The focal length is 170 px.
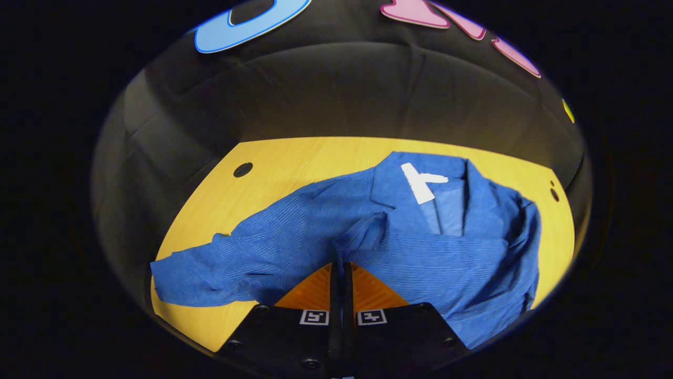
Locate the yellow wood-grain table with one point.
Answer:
(294, 162)

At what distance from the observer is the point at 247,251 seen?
0.205 m

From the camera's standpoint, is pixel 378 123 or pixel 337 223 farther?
pixel 378 123

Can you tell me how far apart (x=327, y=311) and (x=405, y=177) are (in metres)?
0.259

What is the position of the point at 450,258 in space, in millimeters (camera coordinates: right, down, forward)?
(144, 94, 168)

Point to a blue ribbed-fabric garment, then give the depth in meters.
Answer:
(420, 247), 0.185 meters

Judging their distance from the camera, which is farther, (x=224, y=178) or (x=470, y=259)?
(x=224, y=178)

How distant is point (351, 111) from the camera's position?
0.324 metres

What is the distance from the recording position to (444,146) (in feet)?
1.103

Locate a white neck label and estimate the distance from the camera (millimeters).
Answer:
(420, 185), 261 millimeters

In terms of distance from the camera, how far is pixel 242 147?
448mm

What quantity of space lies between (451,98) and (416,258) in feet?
1.093

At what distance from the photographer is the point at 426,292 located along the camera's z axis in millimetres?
145

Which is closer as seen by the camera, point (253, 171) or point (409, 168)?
point (409, 168)

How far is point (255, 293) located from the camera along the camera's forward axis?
0.157 m

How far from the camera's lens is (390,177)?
0.276m

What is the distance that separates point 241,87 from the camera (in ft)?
0.897

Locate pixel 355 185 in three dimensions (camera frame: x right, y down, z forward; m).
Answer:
(0.029, -0.016, 0.278)

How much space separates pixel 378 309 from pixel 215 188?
419 millimetres

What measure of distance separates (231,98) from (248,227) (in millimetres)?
368
